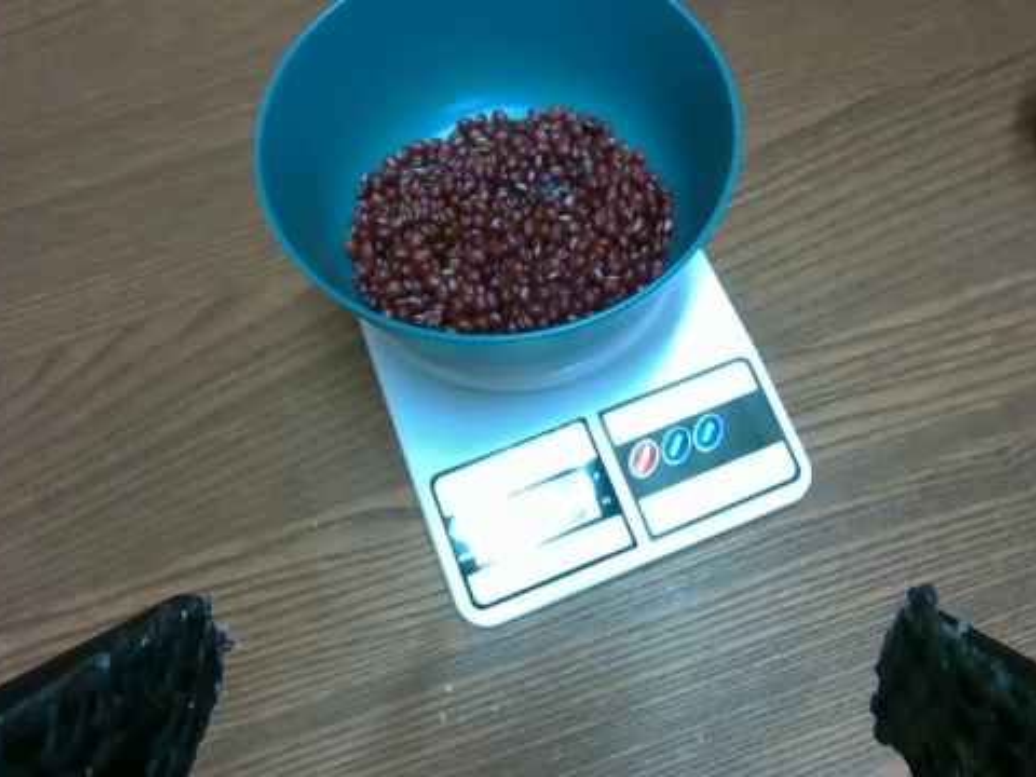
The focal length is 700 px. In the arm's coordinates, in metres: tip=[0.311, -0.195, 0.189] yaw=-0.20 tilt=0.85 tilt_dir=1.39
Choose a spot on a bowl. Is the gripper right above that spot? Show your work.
Bowl: at (290, 108)
Going straight down, the gripper lands at: (564, 664)
Error right in the picture ~ -0.101 m
Error up in the picture ~ 0.185 m
Picture right, in the arm's axes = (cos(yaw), sin(yaw)) = (cos(-0.20), sin(-0.20)) = (0.980, -0.199)
Picture up, in the arm's axes = (-sin(yaw), cos(yaw)) = (0.199, 0.980)
Move = error right * picture right + error up * picture up = -0.101 * (0.980, -0.199) + 0.185 * (0.199, 0.980) = (-0.062, 0.201) m
Target = tip + move = (0.311, -0.195) + (-0.062, 0.201) = (0.249, 0.006) m
Distance to move = sqrt((-0.062)**2 + 0.201**2) = 0.210 m
Lined up (within 0.02 m)? 0.210 >= 0.02, so no
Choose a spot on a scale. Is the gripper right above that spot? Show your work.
Scale: at (754, 370)
Going straight down, the gripper lands at: (564, 664)
Error right in the picture ~ 0.079 m
Error up in the picture ~ 0.116 m
Picture right, in the arm's axes = (cos(yaw), sin(yaw)) = (cos(-0.20), sin(-0.20)) = (0.980, -0.199)
Picture up, in the arm's axes = (-sin(yaw), cos(yaw)) = (0.199, 0.980)
Move = error right * picture right + error up * picture up = 0.079 * (0.980, -0.199) + 0.116 * (0.199, 0.980) = (0.101, 0.098) m
Target = tip + move = (0.311, -0.195) + (0.101, 0.098) = (0.412, -0.097) m
Distance to move = sqrt(0.101**2 + 0.098**2) = 0.141 m
Lined up (within 0.02 m)? 0.141 >= 0.02, so no
